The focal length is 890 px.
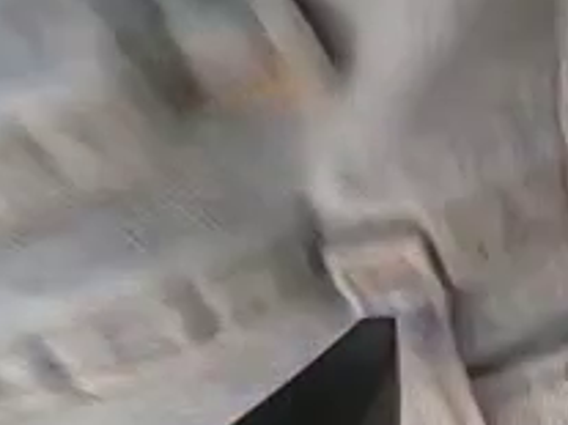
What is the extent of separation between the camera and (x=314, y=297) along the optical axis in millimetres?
135

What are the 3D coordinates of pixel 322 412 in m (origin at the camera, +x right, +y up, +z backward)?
(0.004, -0.017, -0.078)

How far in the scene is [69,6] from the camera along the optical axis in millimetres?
118

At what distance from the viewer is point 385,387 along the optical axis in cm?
9.2

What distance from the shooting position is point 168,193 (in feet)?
0.43

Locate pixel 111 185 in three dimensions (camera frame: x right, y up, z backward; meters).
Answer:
(-0.024, 0.004, -0.130)

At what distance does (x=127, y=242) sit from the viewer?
134 millimetres

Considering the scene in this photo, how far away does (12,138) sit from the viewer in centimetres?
12.6

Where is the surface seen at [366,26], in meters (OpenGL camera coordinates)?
(0.011, 0.024, -0.114)

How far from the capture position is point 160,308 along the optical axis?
138 millimetres

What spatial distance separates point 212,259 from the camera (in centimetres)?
13.4

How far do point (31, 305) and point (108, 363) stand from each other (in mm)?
14

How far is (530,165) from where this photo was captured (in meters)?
0.12
